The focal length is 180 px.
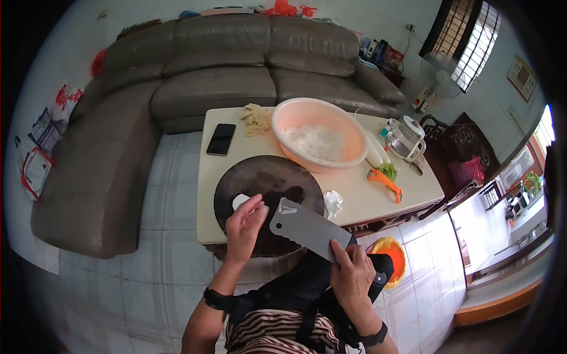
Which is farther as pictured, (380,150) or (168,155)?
(168,155)

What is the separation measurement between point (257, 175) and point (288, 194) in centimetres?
10.7

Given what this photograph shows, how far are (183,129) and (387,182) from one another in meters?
1.283

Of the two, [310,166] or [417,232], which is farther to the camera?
[417,232]

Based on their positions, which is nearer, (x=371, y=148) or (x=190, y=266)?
(x=371, y=148)

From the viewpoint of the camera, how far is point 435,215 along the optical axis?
1368mm

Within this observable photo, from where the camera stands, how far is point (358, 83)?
4.181ft

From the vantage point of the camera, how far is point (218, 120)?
684 millimetres

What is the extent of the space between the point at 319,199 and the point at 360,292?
1.012ft

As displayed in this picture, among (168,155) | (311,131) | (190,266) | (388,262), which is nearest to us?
(388,262)

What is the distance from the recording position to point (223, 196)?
49.0 centimetres

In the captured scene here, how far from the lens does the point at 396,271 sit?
73.9 cm

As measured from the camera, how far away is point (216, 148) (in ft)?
2.015

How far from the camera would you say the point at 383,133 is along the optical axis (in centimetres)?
84.2

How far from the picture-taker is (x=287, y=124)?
687 millimetres

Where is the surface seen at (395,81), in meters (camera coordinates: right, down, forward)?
(1.330, -1.233, 1.562)

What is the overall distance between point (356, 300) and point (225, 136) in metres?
0.657

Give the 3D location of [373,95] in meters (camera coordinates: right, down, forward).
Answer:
(0.736, -0.744, 1.205)

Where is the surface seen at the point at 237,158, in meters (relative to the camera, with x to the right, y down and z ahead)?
(-0.148, -0.093, 0.586)

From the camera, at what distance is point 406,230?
1164 mm

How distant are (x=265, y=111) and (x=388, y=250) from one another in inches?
35.57

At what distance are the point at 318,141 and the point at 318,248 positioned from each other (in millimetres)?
459

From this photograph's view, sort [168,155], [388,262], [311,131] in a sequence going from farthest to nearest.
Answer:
[168,155] > [311,131] > [388,262]
